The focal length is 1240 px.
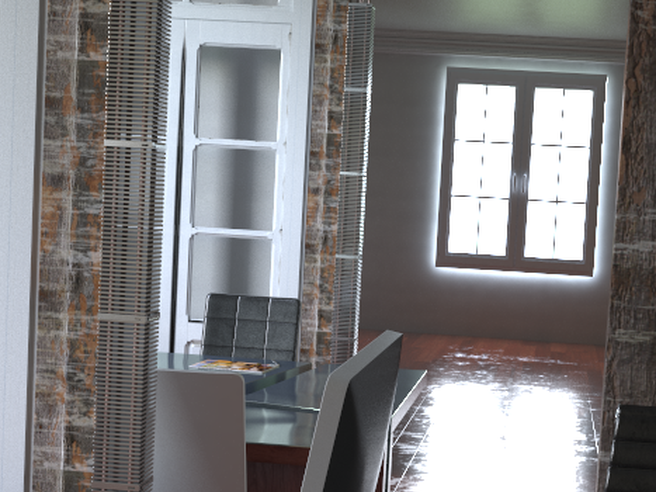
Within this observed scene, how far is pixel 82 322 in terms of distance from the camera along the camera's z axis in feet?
9.72

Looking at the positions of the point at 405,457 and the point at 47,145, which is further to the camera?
the point at 405,457

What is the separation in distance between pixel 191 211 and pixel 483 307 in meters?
6.71

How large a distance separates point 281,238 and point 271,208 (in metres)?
0.40

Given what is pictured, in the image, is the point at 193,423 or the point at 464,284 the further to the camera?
the point at 464,284

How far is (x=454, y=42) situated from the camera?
12.3 m

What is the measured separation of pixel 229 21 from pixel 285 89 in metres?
0.42

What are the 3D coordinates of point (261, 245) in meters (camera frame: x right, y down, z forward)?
(-0.33, 0.00, 6.46)

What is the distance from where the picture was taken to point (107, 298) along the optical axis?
298 cm

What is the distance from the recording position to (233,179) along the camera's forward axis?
21.3 ft

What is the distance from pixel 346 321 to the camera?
6.02 meters

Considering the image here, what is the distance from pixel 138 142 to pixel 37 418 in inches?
27.3

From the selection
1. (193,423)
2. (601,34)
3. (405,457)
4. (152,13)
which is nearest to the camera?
(152,13)

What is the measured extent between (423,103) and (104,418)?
9823 millimetres

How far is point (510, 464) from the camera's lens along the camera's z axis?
653 cm

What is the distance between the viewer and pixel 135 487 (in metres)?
2.93

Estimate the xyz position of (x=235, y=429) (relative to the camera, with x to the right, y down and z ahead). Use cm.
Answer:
(-24, 48, 331)

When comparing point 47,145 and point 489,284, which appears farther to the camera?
point 489,284

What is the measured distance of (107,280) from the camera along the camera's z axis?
9.80 ft

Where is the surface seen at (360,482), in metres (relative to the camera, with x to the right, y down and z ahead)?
(0.04, 0.28, 1.44)

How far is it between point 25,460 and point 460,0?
7.85 metres

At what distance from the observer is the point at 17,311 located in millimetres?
3004

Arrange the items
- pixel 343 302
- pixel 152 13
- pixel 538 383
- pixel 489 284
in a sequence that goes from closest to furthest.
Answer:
pixel 152 13 → pixel 343 302 → pixel 538 383 → pixel 489 284
